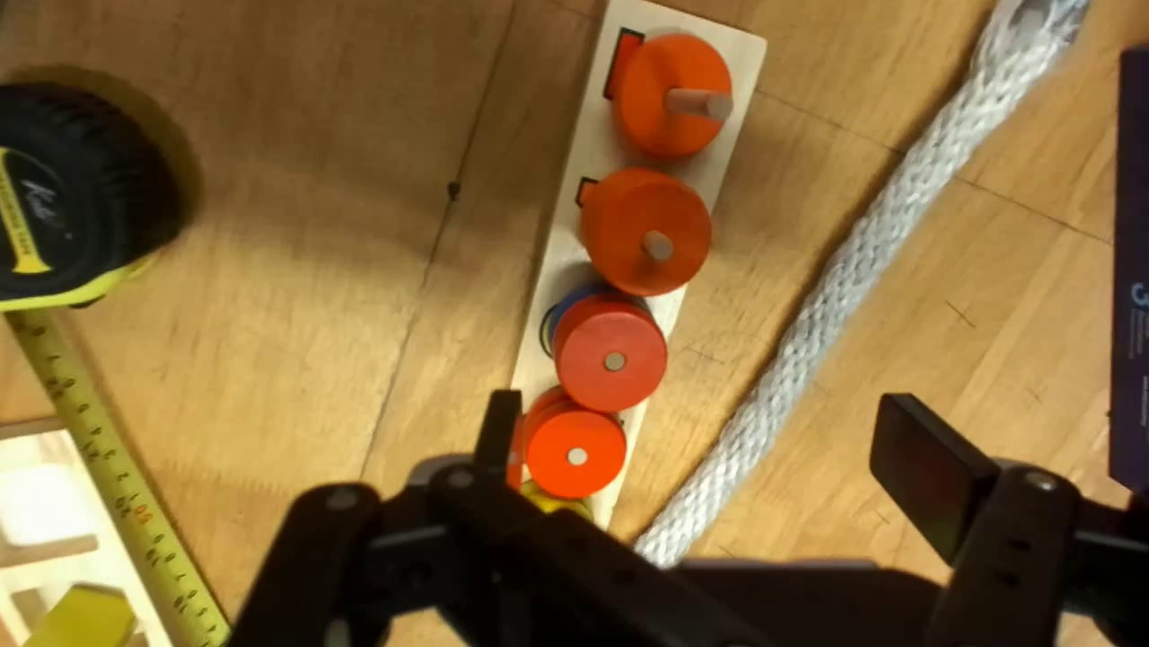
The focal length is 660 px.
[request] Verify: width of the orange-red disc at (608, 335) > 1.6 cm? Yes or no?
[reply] Yes.
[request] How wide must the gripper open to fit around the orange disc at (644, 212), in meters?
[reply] About 0.041 m, judging by the image.
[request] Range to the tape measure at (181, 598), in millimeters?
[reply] Roughly 267 mm.
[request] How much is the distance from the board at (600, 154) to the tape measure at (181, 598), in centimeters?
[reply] The distance is about 24.2 cm.
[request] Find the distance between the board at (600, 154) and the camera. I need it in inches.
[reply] Somewhere near 8.7 in.
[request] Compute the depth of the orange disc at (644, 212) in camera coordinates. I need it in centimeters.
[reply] About 19.5 cm from the camera.
